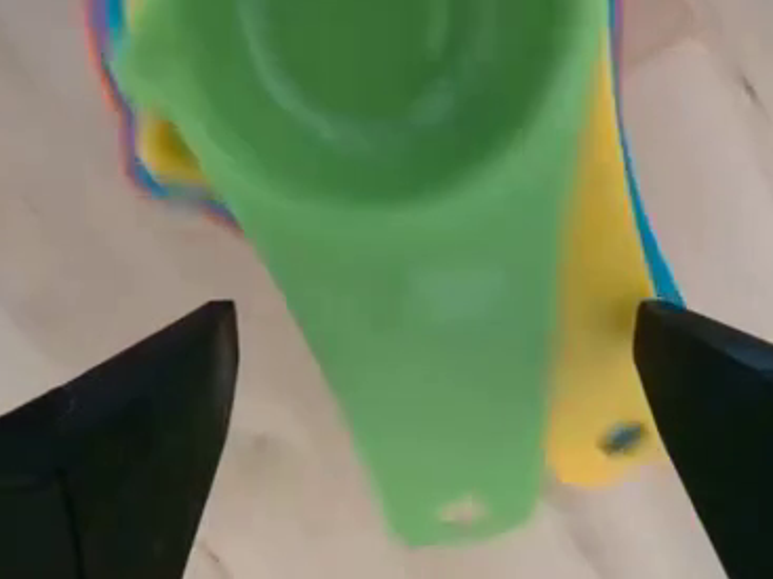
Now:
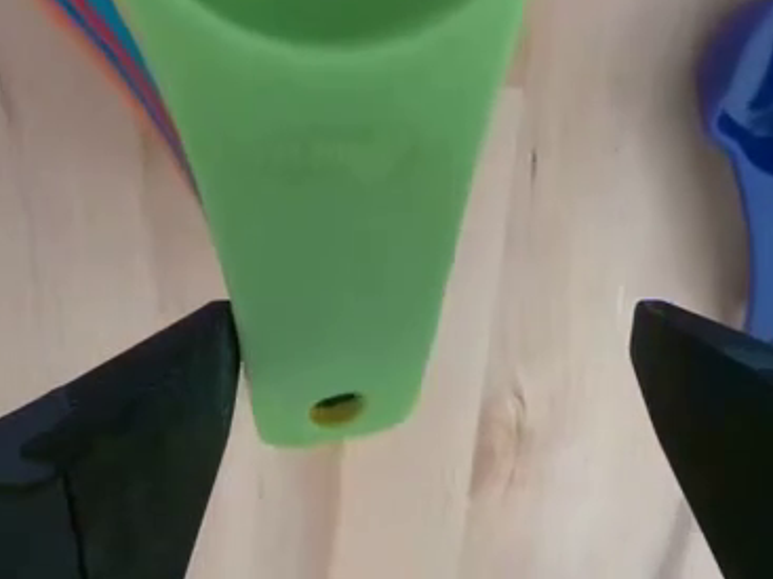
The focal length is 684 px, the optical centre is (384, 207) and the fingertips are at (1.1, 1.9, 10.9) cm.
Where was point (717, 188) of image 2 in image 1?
out of view
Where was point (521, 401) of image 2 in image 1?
out of view
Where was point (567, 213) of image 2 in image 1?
out of view
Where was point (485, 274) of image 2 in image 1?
[757, 214]
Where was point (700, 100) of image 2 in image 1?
out of view
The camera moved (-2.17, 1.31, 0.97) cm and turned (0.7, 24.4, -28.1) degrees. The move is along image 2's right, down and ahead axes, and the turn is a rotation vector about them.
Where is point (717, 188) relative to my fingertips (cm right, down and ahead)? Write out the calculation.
Match in image 1: out of view, so can't triangulate
Depth by eye ≈ 20.3 cm
Right of the camera = (x - centre x) · depth / focal length = (717 - 384) · 20.3 / 684 = 9.9 cm
Down from the camera = (y - centre y) · depth / focal length = (188 - 207) · 20.3 / 684 = -0.6 cm
From the fingertips = (right, down, depth) - fingertips = (9.9, -0.6, 20.3) - (1.1, 1.9, 10.9) = (8.8, -2.5, 9.4) cm
Would the fingertips close on that exact spot? no
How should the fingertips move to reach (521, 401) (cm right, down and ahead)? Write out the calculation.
Match in image 1: out of view, so can't triangulate
Depth by eye ≈ 21.3 cm
Right of the camera = (x - centre x) · depth / focal length = (521 - 384) · 21.3 / 684 = 4.3 cm
Down from the camera = (y - centre y) · depth / focal length = (401 - 207) · 21.3 / 684 = 6.0 cm
From the fingertips = (right, down, depth) - fingertips = (4.3, 6.0, 21.3) - (1.1, 1.9, 10.9) = (3.2, 4.1, 10.4) cm
Would the fingertips close on that exact spot? no
